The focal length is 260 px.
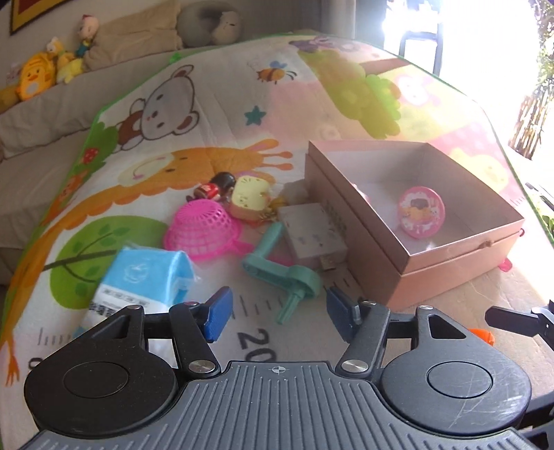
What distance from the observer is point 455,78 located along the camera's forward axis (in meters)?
1.837

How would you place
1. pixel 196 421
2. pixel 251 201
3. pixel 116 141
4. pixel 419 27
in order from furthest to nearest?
1. pixel 419 27
2. pixel 116 141
3. pixel 251 201
4. pixel 196 421

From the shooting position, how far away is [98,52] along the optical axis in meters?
0.745

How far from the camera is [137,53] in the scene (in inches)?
31.98

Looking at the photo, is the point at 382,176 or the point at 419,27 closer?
the point at 382,176

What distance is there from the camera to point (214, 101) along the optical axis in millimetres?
518

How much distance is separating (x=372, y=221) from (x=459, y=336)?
130 millimetres

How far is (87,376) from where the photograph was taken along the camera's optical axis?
46mm

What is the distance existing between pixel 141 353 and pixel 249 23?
4.594ft

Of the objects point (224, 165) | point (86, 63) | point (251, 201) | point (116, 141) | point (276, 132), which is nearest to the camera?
point (251, 201)

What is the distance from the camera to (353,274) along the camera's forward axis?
224 millimetres

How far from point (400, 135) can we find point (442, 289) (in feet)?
1.142

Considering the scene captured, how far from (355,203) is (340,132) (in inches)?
12.12

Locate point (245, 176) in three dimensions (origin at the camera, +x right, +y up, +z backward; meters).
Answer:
(-0.038, 0.061, -0.300)

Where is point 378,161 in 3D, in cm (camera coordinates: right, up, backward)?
(13.9, 9.3, -33.2)

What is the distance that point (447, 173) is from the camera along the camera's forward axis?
0.307 m

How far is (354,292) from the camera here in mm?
212

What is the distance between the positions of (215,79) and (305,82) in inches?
8.23

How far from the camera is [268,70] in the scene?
48.5 cm

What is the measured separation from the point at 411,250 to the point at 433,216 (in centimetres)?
4.4

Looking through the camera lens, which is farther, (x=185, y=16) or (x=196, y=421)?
(x=185, y=16)

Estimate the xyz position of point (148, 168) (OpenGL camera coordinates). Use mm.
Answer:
(-225, 103, -401)

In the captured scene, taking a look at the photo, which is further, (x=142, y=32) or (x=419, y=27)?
(x=419, y=27)
